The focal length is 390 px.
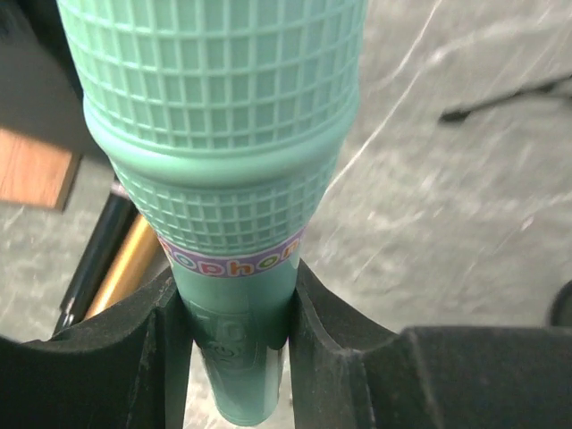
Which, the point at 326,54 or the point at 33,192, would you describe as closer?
the point at 326,54

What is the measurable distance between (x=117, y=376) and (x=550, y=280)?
36.6cm

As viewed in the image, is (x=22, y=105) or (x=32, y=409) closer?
(x=32, y=409)

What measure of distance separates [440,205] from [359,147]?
9.4cm

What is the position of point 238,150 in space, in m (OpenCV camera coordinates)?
(-0.007, -0.009, 0.055)

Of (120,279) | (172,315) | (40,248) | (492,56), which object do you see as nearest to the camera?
(172,315)

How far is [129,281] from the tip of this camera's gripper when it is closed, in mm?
262

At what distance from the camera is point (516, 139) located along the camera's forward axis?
1.208ft

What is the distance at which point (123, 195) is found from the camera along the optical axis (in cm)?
38.2

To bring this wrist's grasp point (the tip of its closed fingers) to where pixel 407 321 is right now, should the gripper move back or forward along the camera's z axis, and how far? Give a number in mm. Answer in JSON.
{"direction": "forward", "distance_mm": 193}

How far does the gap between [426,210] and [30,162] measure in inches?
17.77

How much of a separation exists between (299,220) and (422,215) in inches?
12.34

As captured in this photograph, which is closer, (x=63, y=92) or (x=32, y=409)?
(x=32, y=409)

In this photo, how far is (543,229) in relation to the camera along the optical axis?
0.343 meters

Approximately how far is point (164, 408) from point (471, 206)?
1.103 ft

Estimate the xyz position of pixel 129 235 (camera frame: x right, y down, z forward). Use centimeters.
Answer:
(-15.7, 2.1, 37.6)

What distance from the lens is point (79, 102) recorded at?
334mm

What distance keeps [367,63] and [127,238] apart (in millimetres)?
308

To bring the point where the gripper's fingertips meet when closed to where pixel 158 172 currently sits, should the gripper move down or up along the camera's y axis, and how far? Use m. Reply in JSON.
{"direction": "up", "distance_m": 0.024}

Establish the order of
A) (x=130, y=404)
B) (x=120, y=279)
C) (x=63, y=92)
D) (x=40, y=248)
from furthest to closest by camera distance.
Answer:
(x=40, y=248)
(x=120, y=279)
(x=63, y=92)
(x=130, y=404)

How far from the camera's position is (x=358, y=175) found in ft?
1.263

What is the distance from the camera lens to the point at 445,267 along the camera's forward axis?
34.8 centimetres

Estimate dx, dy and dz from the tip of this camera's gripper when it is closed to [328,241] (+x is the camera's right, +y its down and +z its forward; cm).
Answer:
(5.6, 0.8, 22.4)

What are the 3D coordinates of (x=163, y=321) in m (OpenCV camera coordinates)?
(-0.028, 0.025, 0.087)

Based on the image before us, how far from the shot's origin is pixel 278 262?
0.084 meters

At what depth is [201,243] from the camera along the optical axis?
7.1 cm

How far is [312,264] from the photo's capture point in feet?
1.210
